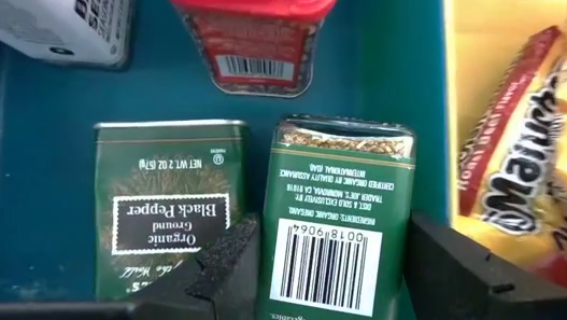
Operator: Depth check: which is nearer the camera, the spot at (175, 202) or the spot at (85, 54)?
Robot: The spot at (175, 202) is closer to the camera.
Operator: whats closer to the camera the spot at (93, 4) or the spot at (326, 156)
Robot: The spot at (326, 156), it seems.
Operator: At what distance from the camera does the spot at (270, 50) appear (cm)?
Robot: The camera is 12.0 centimetres from the spot at (270, 50).
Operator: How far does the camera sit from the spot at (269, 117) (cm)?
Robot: 17.0 centimetres from the camera.
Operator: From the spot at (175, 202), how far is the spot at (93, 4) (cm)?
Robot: I'd say 8.4 centimetres.
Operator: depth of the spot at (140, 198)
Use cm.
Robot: About 13.2 centimetres from the camera.
